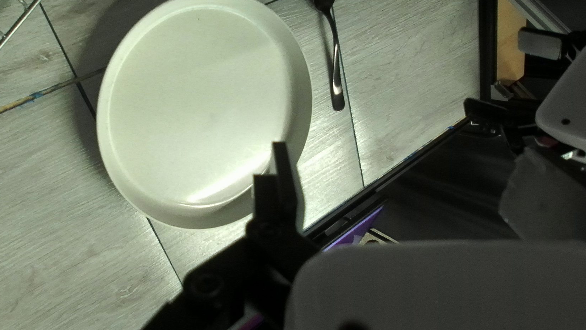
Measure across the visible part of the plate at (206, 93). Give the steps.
Real size: about 25.1 cm
Edge pixels: (124, 197), (279, 18)
Size in pixels = sqrt((279 - 124)^2 + (197 - 18)^2) = 237 px
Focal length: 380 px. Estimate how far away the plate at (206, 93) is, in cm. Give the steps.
Depth = focal length * real size / size in pixels = 380 * 25.1 / 237 = 40.2 cm
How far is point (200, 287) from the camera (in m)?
0.094
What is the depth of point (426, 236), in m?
1.429
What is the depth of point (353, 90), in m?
0.529
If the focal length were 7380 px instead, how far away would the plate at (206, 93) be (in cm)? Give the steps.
Depth = focal length * real size / size in pixels = 7380 * 25.1 / 237 = 781.6 cm
